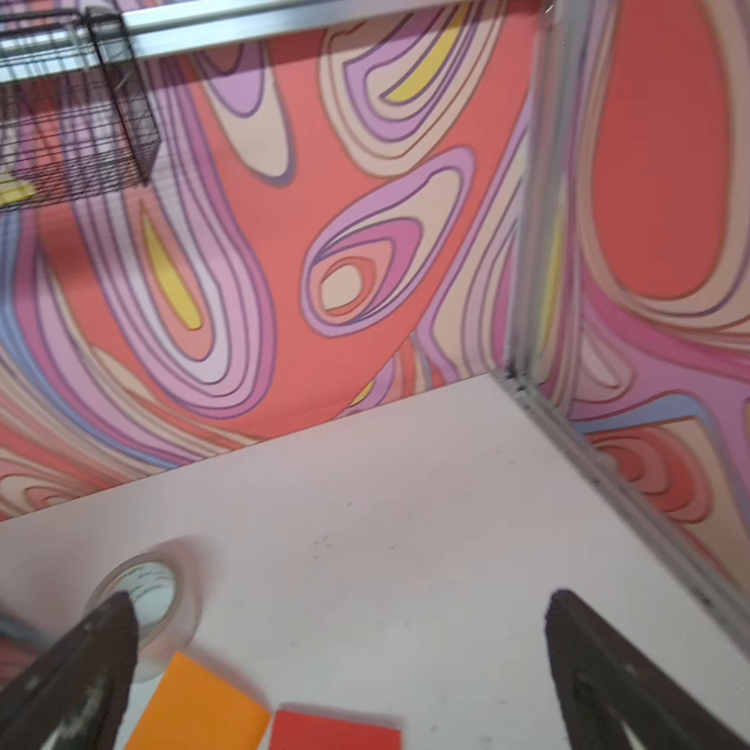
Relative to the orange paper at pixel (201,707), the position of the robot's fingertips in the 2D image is higher.
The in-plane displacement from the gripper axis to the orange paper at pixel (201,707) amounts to 0.131 metres to the left and 0.318 metres down.
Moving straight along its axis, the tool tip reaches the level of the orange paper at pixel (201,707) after 0.143 metres.
